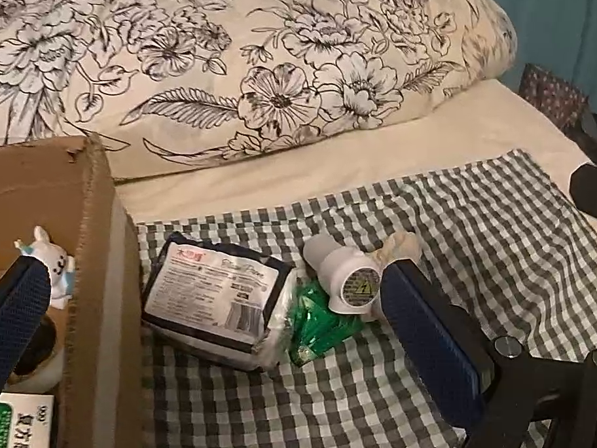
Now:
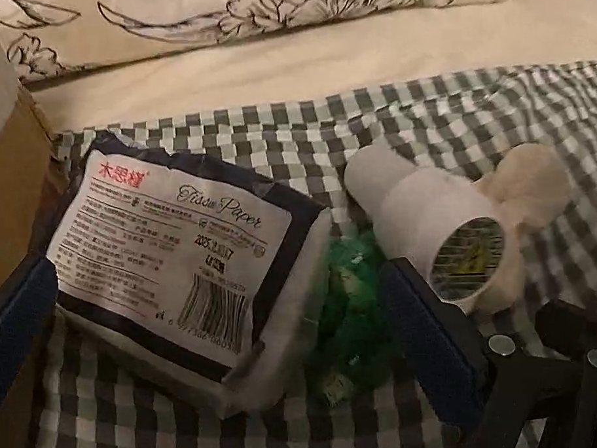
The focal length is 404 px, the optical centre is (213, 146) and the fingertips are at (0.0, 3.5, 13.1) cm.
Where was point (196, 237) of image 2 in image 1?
[231, 284]
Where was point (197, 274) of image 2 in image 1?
[233, 302]
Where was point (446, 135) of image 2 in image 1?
[364, 225]
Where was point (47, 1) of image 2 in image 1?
[107, 134]
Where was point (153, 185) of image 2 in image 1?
[207, 259]
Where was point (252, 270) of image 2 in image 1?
[261, 297]
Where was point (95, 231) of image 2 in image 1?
[177, 284]
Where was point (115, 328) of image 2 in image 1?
[189, 334]
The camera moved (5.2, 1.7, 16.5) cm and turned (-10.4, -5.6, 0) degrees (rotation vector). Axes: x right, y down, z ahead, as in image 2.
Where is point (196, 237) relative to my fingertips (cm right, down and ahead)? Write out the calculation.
Same point in image 1: (231, 284)
Lens distortion: small
With the camera's turn undone = (231, 284) rotated by (10.4, 5.6, 0) degrees = (269, 207)
Shift in x = 269 - 196 = 73 px
Pixels from centre = 269 - 213 = 56 px
Depth = (focal length * move right - pixels from centre * move ahead) / shift = (404 * 5.2 - 56 * 16.5) / 73 = (2100.8 - 924) / 73 = 1176.8 / 73 = 16.1 cm
Right of the camera = (x - centre x) * depth / focal length = (196 - 213) * 16.1 / 404 = -0.7 cm
Down from the camera = (y - centre y) * depth / focal length = (237 - 146) * 16.1 / 404 = 3.6 cm
Offset = (right, down, depth) - fingertips = (-0.7, 3.6, 16.1) - (0.0, 3.5, 13.1) = (-0.7, 0.1, 3.0) cm
Would closing now pinch that exact spot? no
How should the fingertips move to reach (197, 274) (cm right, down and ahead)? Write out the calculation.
Same point in image 1: (233, 302)
Lens distortion: small
With the camera's turn undone = (233, 302) rotated by (10.4, 5.6, 0) degrees = (271, 223)
Shift in x = 271 - 197 = 74 px
Pixels from centre = 271 - 213 = 58 px
Depth = (focal length * move right - pixels from centre * move ahead) / shift = (404 * 5.2 - 58 * 16.5) / 74 = (2100.8 - 957) / 74 = 1143.8 / 74 = 15.5 cm
Right of the camera = (x - centre x) * depth / focal length = (197 - 213) * 15.5 / 404 = -0.6 cm
Down from the camera = (y - centre y) * depth / focal length = (274 - 146) * 15.5 / 404 = 4.9 cm
Offset = (right, down, depth) - fingertips = (-0.6, 4.9, 15.5) - (0.0, 3.5, 13.1) = (-0.6, 1.4, 2.4) cm
Would closing now pinch that exact spot? no
